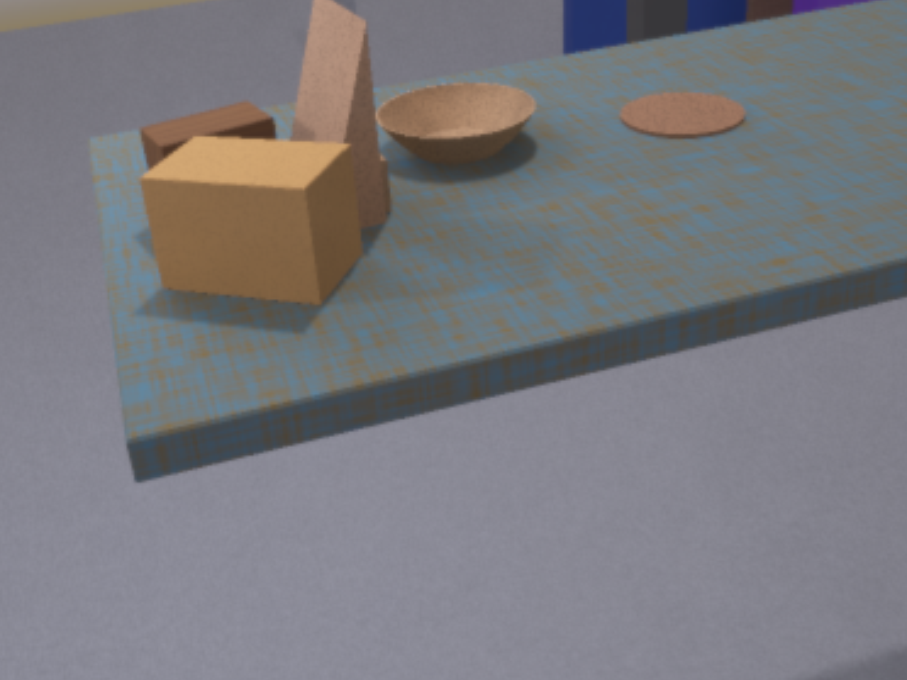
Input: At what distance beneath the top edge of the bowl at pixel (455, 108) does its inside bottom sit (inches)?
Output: About 1.3 inches
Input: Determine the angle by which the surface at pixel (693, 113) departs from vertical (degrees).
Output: About 90°
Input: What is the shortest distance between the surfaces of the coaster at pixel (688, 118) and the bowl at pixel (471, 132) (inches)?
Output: About 3.3 inches
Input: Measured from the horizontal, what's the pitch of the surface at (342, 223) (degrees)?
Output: About 90°
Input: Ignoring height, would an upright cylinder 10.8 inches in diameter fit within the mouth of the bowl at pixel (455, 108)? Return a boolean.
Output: False
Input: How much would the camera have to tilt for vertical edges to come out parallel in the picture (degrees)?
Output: About 31°
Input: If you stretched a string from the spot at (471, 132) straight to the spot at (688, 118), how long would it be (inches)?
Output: About 7.2 inches
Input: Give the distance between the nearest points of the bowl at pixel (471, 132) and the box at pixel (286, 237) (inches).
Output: About 5.3 inches
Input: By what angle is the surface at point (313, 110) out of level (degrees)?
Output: About 73°
